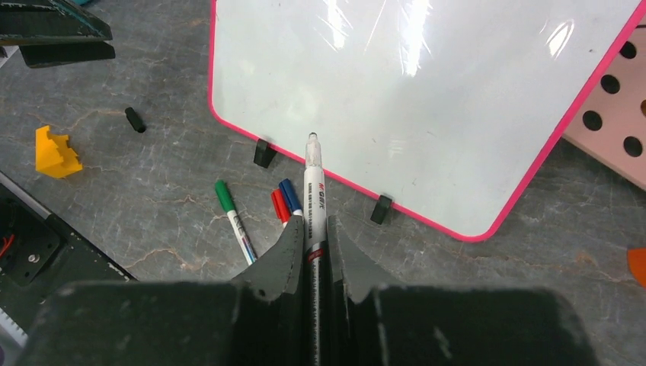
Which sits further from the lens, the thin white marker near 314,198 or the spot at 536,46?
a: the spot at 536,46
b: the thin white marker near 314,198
a
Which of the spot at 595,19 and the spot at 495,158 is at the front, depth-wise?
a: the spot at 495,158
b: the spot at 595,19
b
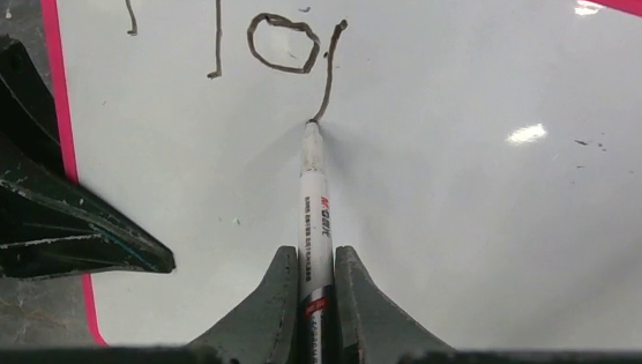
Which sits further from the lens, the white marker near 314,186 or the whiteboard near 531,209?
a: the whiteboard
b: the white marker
a
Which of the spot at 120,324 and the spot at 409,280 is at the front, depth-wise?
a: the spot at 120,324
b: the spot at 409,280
b
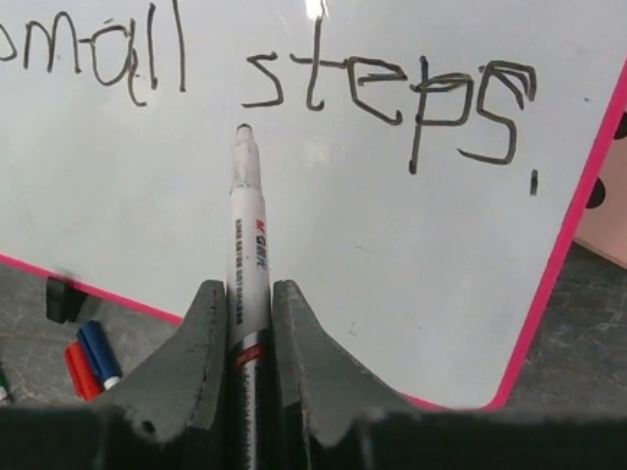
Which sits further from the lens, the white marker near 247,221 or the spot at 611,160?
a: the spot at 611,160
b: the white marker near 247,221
a
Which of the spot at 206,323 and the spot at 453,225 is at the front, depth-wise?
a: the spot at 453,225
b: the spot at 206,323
b
